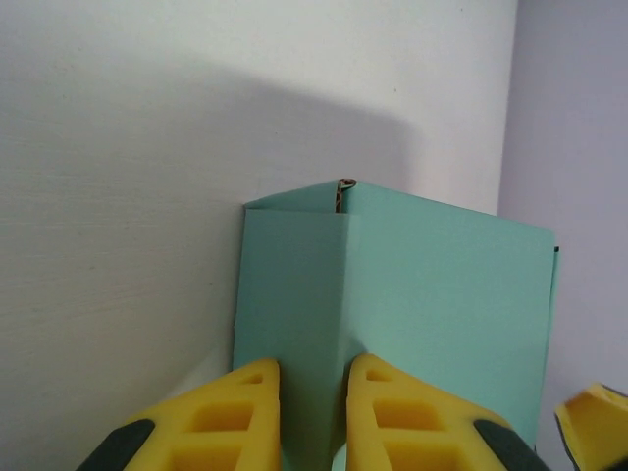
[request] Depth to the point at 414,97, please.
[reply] approximately 23.3 cm
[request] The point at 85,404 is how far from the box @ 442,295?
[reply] approximately 9.4 cm
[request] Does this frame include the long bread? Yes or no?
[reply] no
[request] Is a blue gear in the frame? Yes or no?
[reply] no
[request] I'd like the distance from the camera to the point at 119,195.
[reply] approximately 8.1 cm
